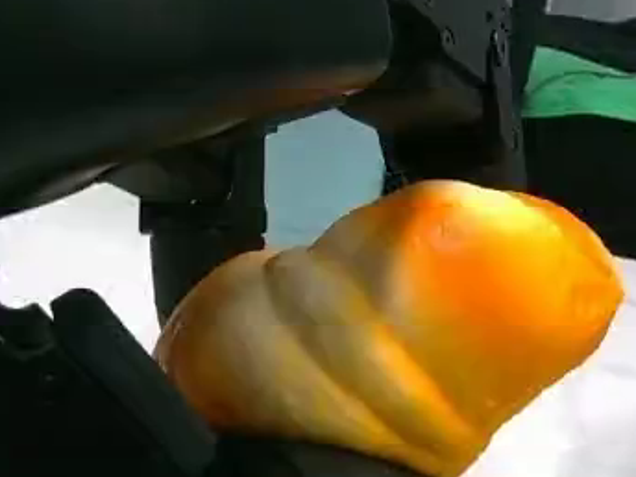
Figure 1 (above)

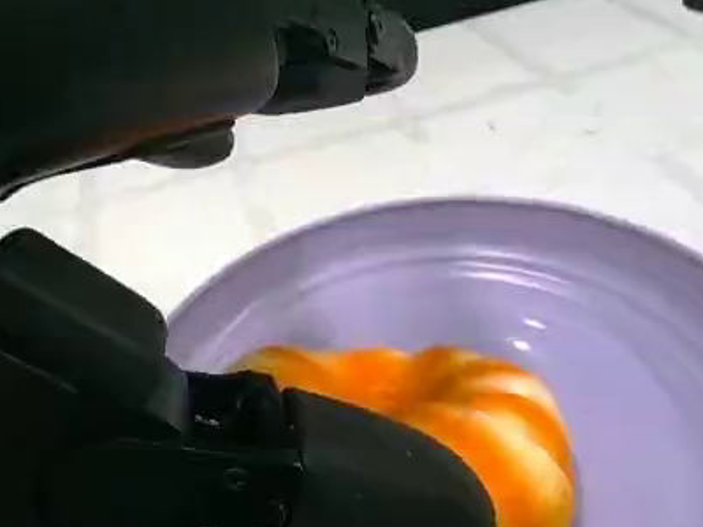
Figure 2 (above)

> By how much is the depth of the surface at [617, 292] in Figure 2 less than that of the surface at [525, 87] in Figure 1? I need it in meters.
0.29 meters
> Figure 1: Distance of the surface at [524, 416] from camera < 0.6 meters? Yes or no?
yes
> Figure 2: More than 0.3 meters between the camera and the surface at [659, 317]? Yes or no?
no
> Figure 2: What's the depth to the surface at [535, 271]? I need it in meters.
0.26 meters
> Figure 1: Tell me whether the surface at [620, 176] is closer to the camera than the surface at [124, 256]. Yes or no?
no
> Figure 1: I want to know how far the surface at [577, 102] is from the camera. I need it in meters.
0.50 meters
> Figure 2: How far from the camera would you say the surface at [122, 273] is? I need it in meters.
0.32 meters
